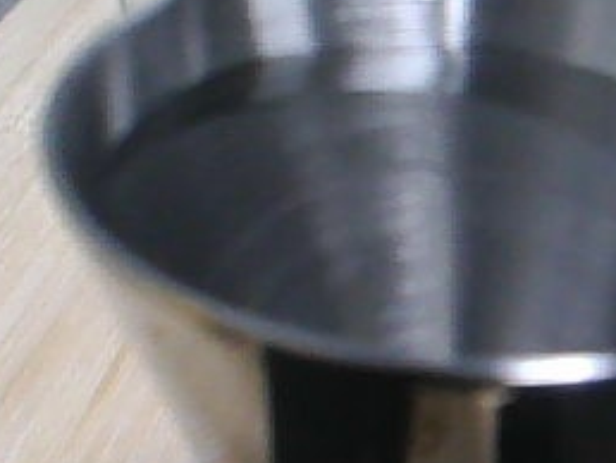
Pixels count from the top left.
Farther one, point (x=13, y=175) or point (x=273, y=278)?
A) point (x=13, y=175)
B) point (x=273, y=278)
A
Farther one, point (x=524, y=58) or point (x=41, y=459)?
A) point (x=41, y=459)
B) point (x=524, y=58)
A
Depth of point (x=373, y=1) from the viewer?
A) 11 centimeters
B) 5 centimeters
A
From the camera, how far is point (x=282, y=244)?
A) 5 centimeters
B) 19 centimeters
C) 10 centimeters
C
